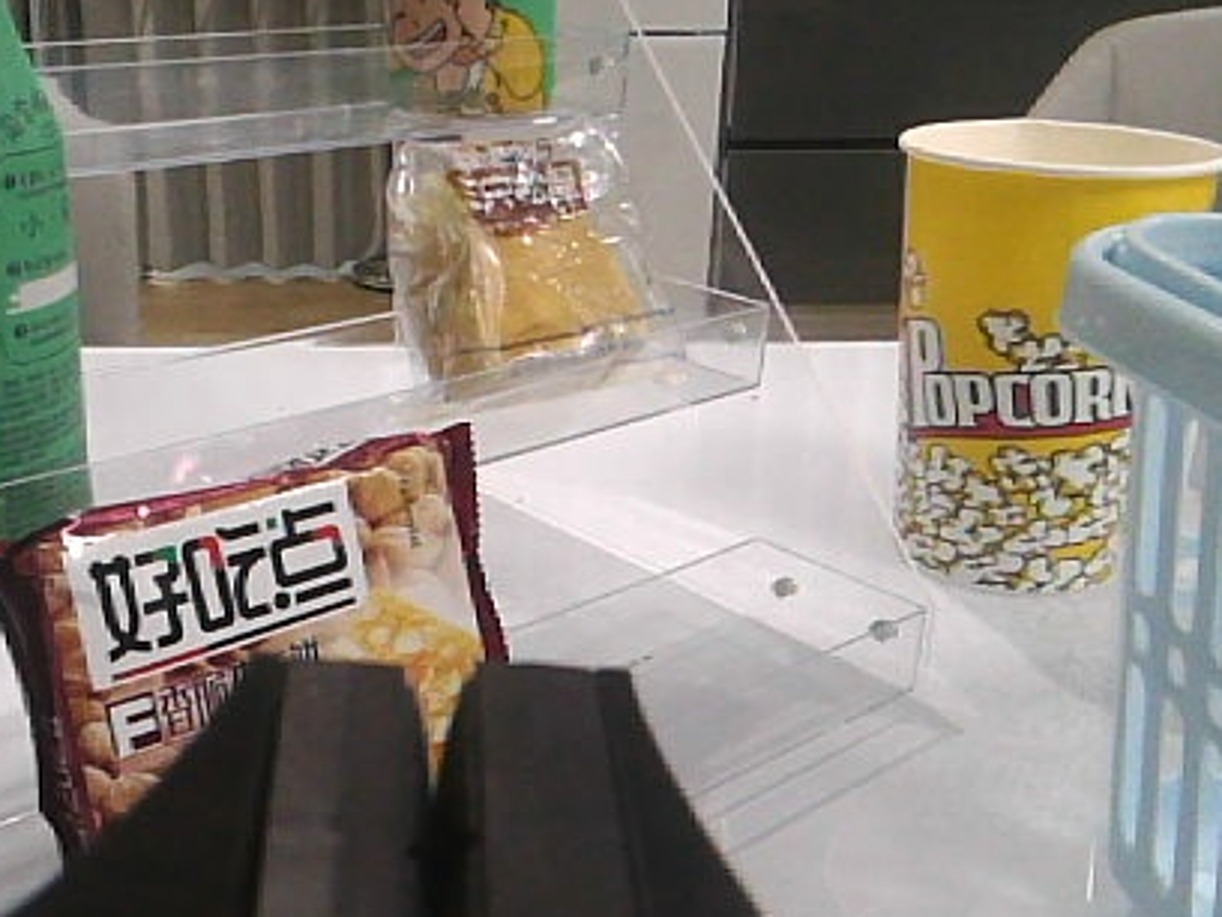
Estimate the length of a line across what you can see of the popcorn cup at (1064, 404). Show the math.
Real span: about 19.1 cm
Endpoints: (1061, 589), (1069, 125)
Apparent span = sqrt((1069 - 1061)^2 + (589 - 125)^2) = 464 px
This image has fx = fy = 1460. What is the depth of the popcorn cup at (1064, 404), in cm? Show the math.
Distance = focal length * real span / apparent span = 1460 * 19.1 / 464 = 60.1 cm
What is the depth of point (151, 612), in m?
0.354
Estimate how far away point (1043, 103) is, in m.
1.617
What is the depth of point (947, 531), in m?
0.607
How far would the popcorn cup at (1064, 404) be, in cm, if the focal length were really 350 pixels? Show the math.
Distance = focal length * real span / apparent span = 350 * 19.1 / 464 = 14.4 cm
